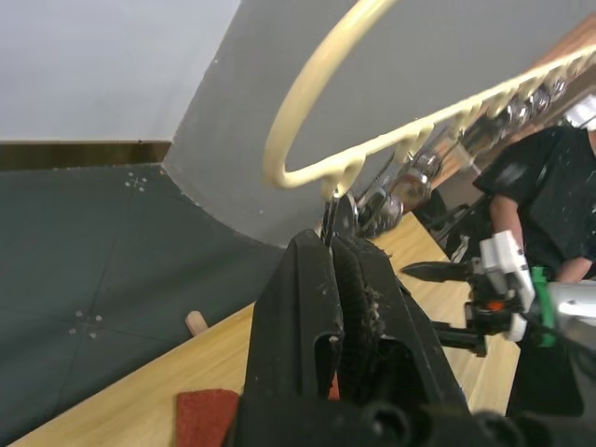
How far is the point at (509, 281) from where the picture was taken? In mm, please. 314 millimeters
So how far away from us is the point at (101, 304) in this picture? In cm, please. 94.8 centimeters
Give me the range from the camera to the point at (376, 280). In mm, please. 73 millimeters
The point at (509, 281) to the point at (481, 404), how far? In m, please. 0.207 meters
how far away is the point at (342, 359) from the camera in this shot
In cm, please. 7.0 centimeters
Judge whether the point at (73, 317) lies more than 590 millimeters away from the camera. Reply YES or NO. YES
